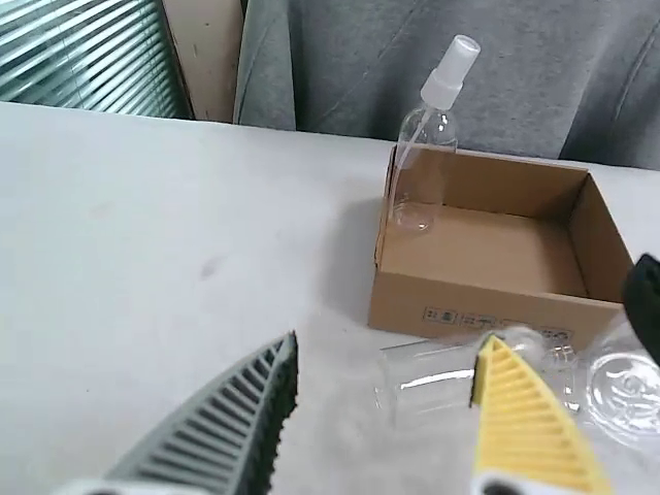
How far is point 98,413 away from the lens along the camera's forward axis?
27.9cm

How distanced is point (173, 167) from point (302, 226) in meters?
0.159

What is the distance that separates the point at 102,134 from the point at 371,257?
1.119 feet

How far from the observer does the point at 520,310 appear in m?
0.299

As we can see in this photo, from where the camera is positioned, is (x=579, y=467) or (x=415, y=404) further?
(x=415, y=404)

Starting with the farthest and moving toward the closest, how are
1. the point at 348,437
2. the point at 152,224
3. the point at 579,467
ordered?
the point at 152,224
the point at 348,437
the point at 579,467

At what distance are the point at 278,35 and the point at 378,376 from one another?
1.264 ft

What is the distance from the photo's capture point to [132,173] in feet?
1.503

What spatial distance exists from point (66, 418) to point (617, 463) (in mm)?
322

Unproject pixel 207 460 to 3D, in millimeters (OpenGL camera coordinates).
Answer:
(-22, -38, -84)

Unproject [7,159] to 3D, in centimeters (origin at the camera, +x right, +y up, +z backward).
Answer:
(-33.3, 9.2, -47.9)

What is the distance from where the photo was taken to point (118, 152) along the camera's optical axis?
0.486m

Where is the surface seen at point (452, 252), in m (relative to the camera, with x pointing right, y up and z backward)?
(0.106, -0.003, -0.410)

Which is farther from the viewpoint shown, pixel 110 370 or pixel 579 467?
pixel 110 370

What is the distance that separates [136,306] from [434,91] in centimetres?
26.2

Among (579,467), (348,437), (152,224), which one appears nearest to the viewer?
(579,467)

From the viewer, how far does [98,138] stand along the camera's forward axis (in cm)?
50.5

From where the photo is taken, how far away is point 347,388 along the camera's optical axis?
0.294 metres

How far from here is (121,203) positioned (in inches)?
16.72

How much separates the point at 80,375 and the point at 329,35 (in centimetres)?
41.4

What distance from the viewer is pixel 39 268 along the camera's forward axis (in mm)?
365

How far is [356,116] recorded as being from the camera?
57.3 centimetres

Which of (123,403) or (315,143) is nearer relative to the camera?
(123,403)
